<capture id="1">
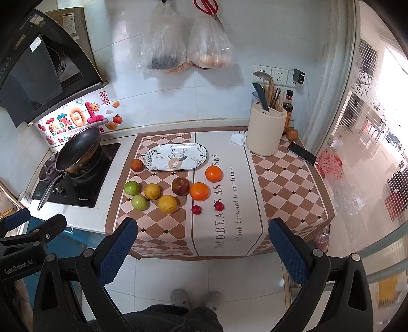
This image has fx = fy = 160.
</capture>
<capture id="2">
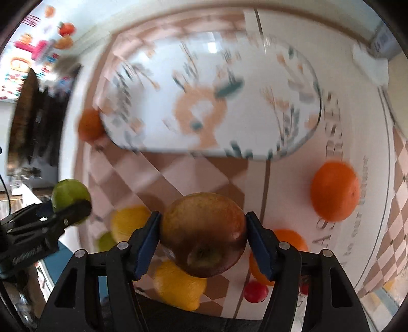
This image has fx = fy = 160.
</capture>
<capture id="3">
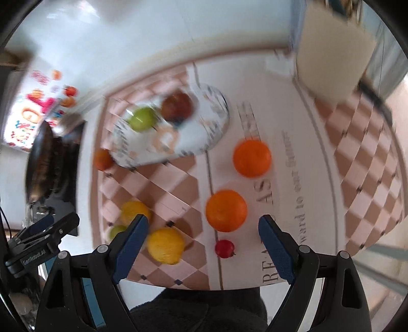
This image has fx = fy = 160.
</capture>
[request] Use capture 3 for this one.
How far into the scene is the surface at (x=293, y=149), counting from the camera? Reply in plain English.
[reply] In camera coordinates, the surface at (x=293, y=149) has a depth of 0.248m.
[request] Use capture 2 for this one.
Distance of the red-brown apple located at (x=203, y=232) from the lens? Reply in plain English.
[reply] The red-brown apple located at (x=203, y=232) sits 0.087m from the camera.
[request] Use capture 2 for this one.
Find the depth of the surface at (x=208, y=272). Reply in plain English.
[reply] From where the picture was taken, the surface at (x=208, y=272) is about 0.087m away.
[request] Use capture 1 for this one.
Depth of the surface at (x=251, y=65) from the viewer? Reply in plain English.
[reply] By my estimate, the surface at (x=251, y=65) is 0.549m from the camera.
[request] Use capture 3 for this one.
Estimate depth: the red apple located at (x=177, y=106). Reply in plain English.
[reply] The range from the camera to the red apple located at (x=177, y=106) is 0.262m.
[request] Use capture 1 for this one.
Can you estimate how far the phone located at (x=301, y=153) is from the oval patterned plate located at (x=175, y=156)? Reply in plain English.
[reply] The direct distance between the oval patterned plate located at (x=175, y=156) and the phone located at (x=301, y=153) works out to 0.599m.
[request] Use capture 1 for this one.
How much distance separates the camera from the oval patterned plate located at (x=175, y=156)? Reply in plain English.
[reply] The depth of the oval patterned plate located at (x=175, y=156) is 0.677m.
